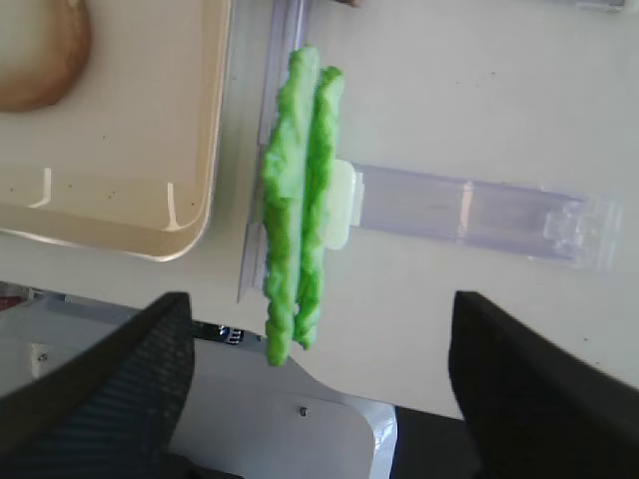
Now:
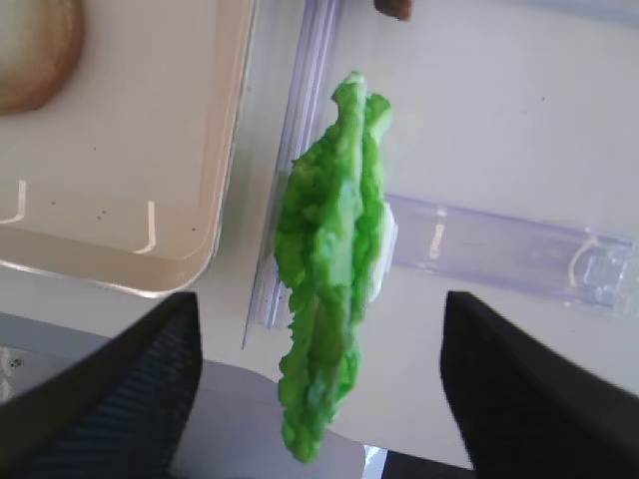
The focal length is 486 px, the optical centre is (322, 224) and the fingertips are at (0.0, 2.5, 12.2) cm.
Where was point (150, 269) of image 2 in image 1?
[156, 239]
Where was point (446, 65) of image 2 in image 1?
[401, 47]
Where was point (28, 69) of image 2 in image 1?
[44, 68]
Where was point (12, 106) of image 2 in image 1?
[31, 101]
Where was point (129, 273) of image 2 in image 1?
[139, 243]
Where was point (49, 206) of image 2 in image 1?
[70, 189]
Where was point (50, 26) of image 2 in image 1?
[61, 31]
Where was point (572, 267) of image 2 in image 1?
[532, 224]
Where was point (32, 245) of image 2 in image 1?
[57, 223]
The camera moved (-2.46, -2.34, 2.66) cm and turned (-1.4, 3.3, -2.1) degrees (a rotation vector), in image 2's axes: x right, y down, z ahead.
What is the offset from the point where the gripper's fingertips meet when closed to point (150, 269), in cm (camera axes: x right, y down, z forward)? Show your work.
In image 1: (156, 239)
Lens distortion: small
With the camera's turn undone = (156, 239) rotated by (1.4, -3.3, 2.1) degrees = (124, 221)
Parallax in y = 221 - 269 = -48 px
Pixels from centre = 221 - 224 = -3 px
Depth = (focal length * move down - pixels from centre * move ahead) / parallax = (486 * (-2.34) - (-3) * 2.66) / (-48) = (-1137.24 - (-7.98)) / (-48) = -1129.26 / (-48) = 23.5 cm
Right of the camera = (x - centre x) * depth / focal length = (150 - 322) * 23.5 / 486 = -8.3 cm
Down from the camera = (y - centre y) * depth / focal length = (269 - 224) * 23.5 / 486 = 2.2 cm
Offset = (right, down, depth) - fingertips = (-8.3, 2.2, 23.5) - (0.0, 2.5, 12.2) = (-8.3, -0.3, 11.3) cm
Between the fingers? no
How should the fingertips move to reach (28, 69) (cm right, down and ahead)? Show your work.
In image 1: (44, 68)
Lens distortion: small
With the camera's turn undone = (44, 68) rotated by (1.4, -3.3, 2.1) degrees = (9, 38)
Parallax in y = 38 - 69 = -31 px
Pixels from centre = 38 - 224 = -186 px
Depth = (focal length * move down - pixels from centre * move ahead) / parallax = (486 * (-2.34) - (-186) * 2.66) / (-31) = (-1137.24 - (-494.76)) / (-31) = -642.48 / (-31) = 20.7 cm
Right of the camera ≈ -12.3 cm
Down from the camera ≈ -6.6 cm
Offset = (right, down, depth) - fingertips = (-12.3, -6.6, 20.7) - (0.0, 2.5, 12.2) = (-12.3, -9.1, 8.5) cm
Between the fingers? no
